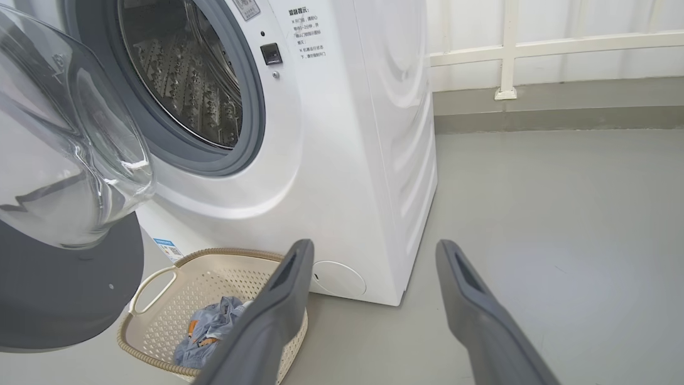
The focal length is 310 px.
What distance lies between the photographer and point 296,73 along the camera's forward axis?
330mm

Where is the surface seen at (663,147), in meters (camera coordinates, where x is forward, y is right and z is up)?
(0.725, 0.827, 0.116)

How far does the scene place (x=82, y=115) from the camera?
1.096 feet

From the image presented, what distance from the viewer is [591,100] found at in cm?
87.0

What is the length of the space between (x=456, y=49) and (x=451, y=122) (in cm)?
23.6

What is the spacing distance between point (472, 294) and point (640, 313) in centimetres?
56.4

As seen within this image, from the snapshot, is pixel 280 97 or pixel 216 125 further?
pixel 216 125

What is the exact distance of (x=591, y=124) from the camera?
2.787 ft

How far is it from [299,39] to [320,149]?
0.120 metres

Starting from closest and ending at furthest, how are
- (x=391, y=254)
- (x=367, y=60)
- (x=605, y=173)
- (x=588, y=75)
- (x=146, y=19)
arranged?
(x=367, y=60) → (x=391, y=254) → (x=146, y=19) → (x=605, y=173) → (x=588, y=75)

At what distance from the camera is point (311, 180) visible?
1.357ft

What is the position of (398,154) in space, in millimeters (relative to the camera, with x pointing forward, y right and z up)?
(470, 86, 57)

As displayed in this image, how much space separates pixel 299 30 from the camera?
0.302 m

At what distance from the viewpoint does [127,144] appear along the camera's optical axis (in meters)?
0.361

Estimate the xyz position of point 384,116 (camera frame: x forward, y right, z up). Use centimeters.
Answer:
(40.6, 5.6, 9.9)

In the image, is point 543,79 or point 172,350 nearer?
point 172,350

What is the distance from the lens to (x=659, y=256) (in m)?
0.488

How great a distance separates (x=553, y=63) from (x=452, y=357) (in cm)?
103.7

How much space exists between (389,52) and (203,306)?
0.564m

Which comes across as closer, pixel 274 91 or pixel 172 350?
pixel 274 91

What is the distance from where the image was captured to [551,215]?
0.632 meters

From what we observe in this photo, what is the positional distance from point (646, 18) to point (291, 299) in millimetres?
1215

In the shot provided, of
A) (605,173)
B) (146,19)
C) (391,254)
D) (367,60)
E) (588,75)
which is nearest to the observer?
(367,60)
